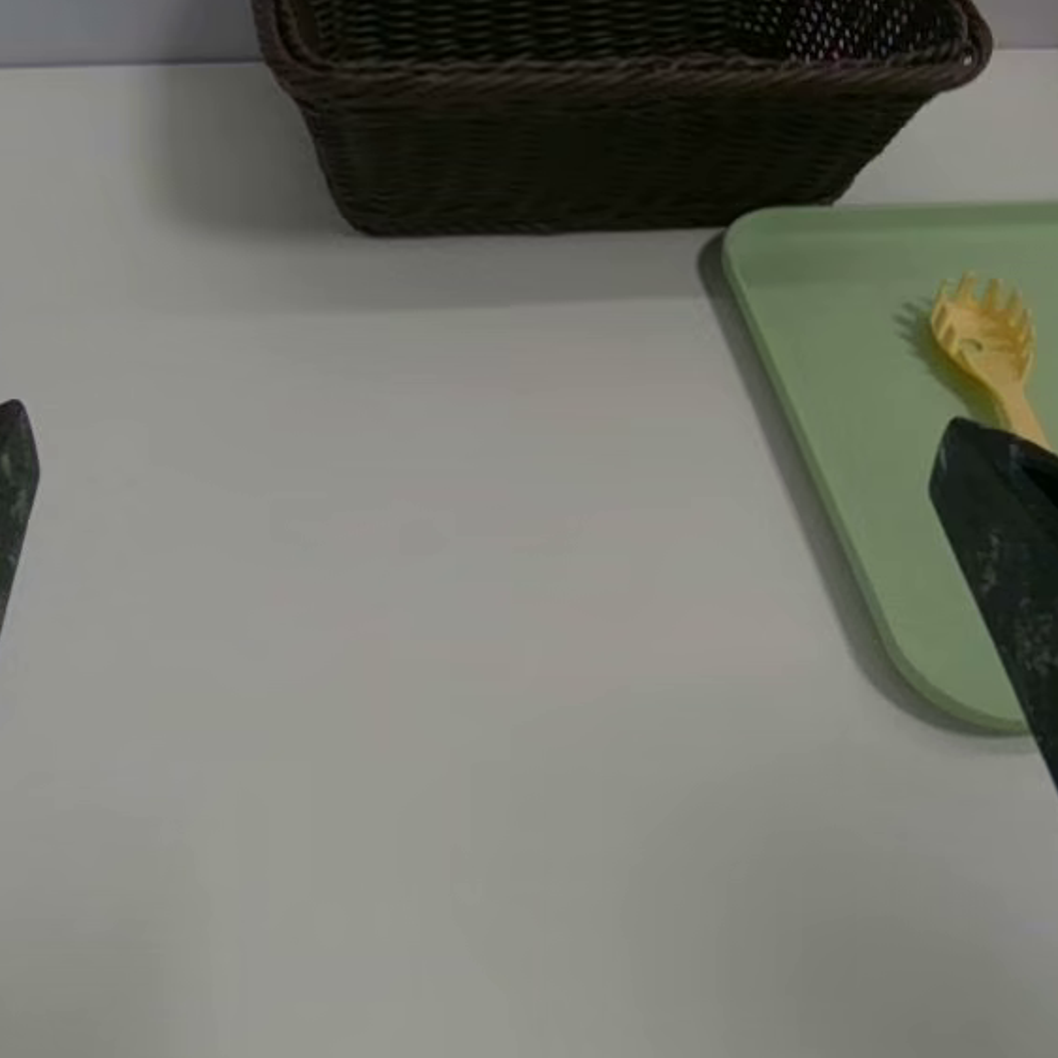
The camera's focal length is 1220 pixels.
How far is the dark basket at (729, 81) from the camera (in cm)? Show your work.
Real size: about 29.1 cm
Opposite edges: (263, 47), (985, 28)
Size in pixels = sqrt((985 - 263)^2 + (47 - 28)^2) = 722 px
Distance = focal length * real size / size in pixels = 1220 * 29.1 / 722 = 49.2 cm
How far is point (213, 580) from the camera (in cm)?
41.7
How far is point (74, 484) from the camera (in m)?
0.446
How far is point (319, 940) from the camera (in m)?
0.334
